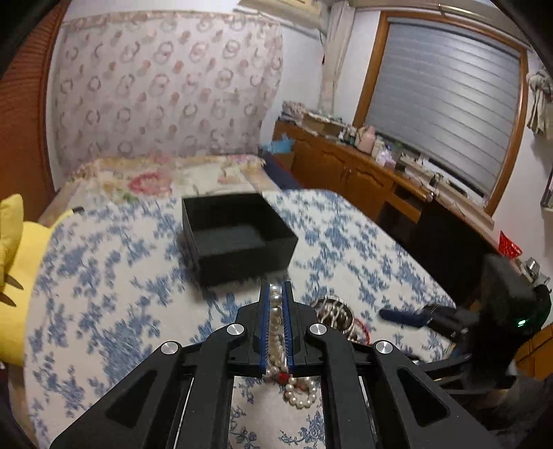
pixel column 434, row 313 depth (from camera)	18 cm
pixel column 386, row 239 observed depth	44 cm
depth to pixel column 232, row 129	197 cm
